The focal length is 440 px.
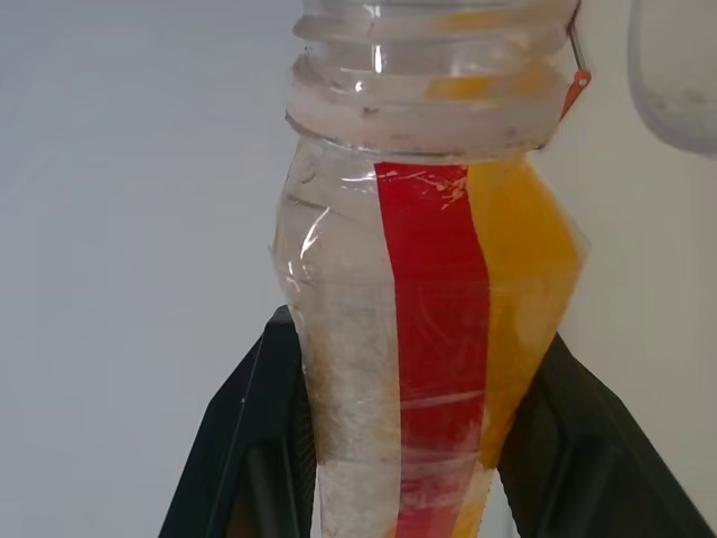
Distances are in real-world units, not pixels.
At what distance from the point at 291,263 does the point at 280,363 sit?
18mm

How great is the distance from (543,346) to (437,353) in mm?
16

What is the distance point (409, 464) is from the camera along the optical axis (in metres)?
0.073

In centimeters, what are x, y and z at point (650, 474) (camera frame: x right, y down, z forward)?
(4.0, 2.8, 6.0)

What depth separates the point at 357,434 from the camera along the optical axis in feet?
0.232

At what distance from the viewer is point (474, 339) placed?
6.0 cm

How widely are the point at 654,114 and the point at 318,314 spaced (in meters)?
0.353

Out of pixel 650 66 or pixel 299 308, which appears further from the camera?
pixel 650 66

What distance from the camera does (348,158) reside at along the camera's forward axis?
0.063 metres

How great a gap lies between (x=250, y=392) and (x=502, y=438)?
4.1cm

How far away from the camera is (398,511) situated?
0.082 m

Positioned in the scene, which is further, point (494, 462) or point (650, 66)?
point (650, 66)

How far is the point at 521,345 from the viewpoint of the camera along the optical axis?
6.2cm

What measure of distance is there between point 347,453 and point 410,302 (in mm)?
33

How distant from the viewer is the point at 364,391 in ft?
0.215

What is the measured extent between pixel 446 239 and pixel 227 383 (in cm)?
3.9

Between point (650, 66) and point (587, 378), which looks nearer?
point (587, 378)

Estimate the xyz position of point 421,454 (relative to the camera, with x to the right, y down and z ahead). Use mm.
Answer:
(10, 30, 72)

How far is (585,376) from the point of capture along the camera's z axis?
6.6cm

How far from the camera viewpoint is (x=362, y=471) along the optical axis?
0.076 metres

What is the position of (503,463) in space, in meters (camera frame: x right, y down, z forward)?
(0.025, 0.033, 0.077)
